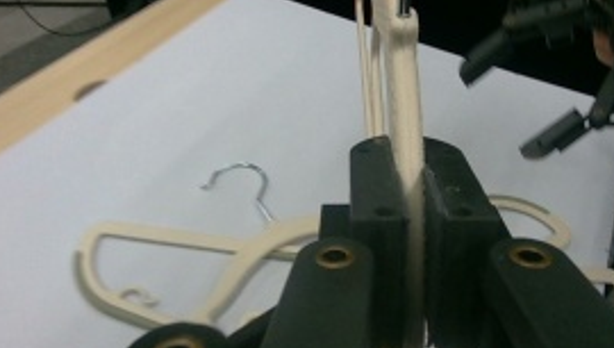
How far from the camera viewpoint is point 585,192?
1.397 feet

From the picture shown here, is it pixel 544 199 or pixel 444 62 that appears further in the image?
pixel 444 62

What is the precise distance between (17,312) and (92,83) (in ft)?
0.882

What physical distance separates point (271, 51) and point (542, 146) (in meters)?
0.355

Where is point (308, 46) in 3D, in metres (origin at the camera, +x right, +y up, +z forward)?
(0.002, 0.148, 0.567)

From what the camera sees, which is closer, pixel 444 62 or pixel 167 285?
pixel 167 285

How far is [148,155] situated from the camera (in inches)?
17.86

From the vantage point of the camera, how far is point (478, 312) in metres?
0.078

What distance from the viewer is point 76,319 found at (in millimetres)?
355

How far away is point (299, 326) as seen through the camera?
0.058 meters

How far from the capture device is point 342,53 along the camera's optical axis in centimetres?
56.0

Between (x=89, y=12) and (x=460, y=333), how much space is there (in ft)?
6.135

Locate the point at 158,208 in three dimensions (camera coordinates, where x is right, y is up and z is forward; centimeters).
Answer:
(-11.8, -2.7, 41.5)

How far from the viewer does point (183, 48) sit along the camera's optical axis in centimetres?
55.6

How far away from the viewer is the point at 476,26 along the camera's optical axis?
3.166 feet

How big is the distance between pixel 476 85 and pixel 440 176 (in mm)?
475

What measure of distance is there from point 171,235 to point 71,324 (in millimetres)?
86

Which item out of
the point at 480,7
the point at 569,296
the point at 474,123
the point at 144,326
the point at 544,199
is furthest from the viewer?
the point at 480,7

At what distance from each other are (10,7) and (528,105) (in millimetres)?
1773

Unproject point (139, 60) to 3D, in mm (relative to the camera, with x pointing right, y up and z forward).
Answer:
(-177, 122, 543)

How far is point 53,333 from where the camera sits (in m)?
0.349

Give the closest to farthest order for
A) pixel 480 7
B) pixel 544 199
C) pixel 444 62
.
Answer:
pixel 544 199 → pixel 444 62 → pixel 480 7

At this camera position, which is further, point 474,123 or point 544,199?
point 474,123
